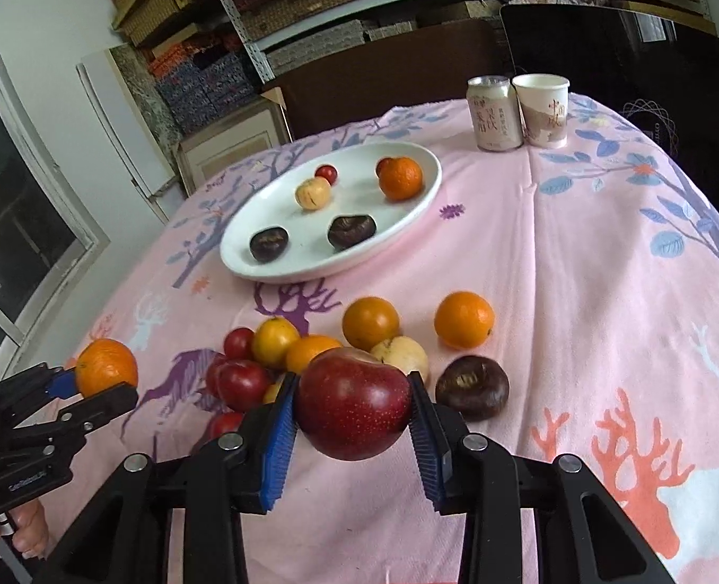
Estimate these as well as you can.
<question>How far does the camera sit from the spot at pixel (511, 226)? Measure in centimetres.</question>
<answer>25.9</answer>
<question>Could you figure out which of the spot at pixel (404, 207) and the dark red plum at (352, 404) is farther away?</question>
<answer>spot at pixel (404, 207)</answer>
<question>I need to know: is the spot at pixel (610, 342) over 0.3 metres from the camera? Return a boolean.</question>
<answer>false</answer>
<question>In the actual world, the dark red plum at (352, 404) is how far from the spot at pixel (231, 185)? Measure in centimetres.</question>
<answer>62.2</answer>
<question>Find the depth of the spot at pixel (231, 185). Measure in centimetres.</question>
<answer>60.4</answer>
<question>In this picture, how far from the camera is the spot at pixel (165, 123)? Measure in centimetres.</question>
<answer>128.7</answer>
